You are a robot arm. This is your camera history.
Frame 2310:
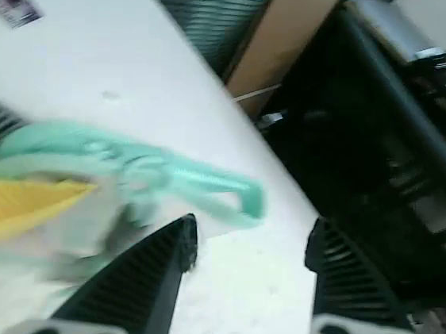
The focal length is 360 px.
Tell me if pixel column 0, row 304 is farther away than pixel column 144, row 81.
no
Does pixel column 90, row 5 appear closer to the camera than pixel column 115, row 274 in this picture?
no
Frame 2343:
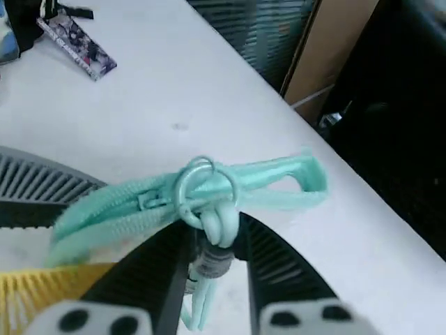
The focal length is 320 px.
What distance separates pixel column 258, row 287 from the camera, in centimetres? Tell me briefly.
About 9.0 cm.
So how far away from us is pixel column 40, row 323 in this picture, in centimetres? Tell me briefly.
Around 7.2 cm.
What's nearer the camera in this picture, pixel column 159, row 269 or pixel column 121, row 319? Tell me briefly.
It's pixel column 121, row 319.
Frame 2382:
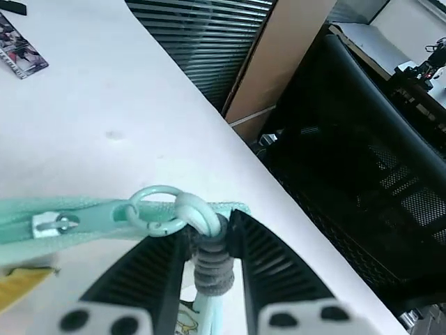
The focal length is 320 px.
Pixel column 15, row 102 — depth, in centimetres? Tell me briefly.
That's 41.3 cm.
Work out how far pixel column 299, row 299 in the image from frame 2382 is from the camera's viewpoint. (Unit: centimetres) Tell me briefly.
Roughly 8.4 cm from the viewpoint.
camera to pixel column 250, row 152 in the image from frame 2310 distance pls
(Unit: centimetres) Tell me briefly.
Close to 58.5 cm.
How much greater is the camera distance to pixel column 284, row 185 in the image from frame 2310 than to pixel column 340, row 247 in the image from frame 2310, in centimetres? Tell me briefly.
Close to 47.9 cm.
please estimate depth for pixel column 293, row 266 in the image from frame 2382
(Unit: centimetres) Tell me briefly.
9.7 cm from the camera.
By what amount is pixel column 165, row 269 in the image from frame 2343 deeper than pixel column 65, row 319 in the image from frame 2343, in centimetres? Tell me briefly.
Around 2.4 cm deeper.
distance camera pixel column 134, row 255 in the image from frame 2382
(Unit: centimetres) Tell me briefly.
It's roughly 10.3 cm from the lens.
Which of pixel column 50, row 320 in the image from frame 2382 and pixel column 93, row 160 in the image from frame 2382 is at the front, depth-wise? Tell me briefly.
Pixel column 50, row 320 in the image from frame 2382 is in front.
